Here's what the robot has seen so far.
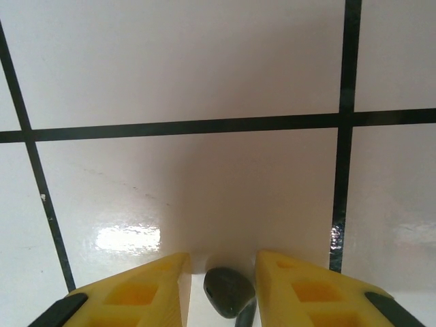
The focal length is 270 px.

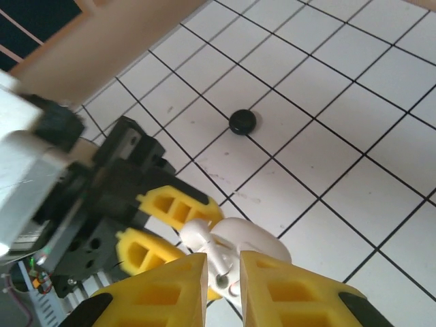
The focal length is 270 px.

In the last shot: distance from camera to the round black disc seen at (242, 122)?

About 47.0 cm.

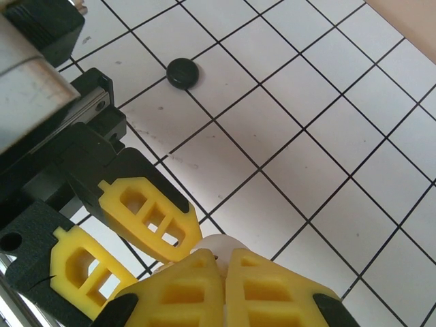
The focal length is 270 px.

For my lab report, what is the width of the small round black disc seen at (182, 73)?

About 4.8 cm.

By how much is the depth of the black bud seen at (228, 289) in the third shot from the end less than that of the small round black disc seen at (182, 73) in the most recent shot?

30.8 cm.

